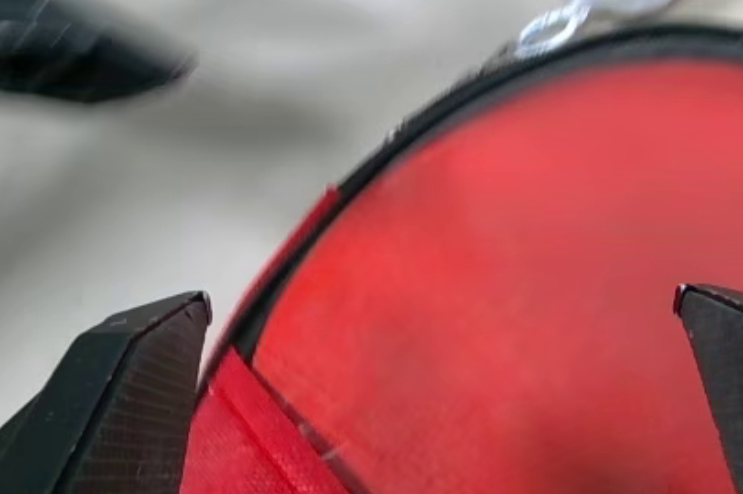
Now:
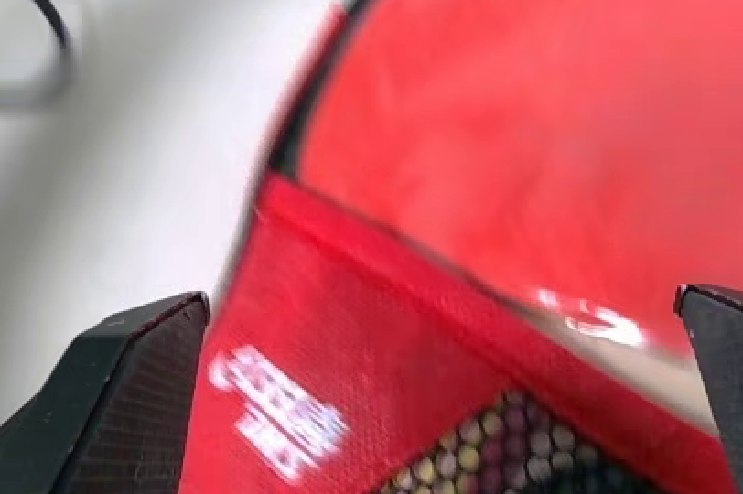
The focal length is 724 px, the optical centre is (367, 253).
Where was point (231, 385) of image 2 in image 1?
out of view
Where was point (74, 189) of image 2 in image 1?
[44, 272]
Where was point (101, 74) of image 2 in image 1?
[98, 159]
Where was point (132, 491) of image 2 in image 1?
on the gripper
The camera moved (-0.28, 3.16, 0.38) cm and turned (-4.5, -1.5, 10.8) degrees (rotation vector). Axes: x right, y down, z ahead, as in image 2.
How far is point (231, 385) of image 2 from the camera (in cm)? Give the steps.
Match in image 1: out of view, so can't triangulate
Estimated depth ≈ 15.6 cm
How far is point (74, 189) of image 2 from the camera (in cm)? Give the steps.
Match in image 1: (44, 272)
Lens distortion: small
Corrected for the turn = (44, 272) rotated by (4.5, 1.5, -10.8) degrees = (71, 273)
Shift in y = 273 - 189 = 84 px
Pixels from centre = 273 - 253 = 20 px
Depth = (focal length * move down - pixels from centre * move ahead) / shift = (724 * 3.16 - 20 * 0.38) / 84 = (2287.84 - 7.6) / 84 = 2280.24 / 84 = 27.1 cm
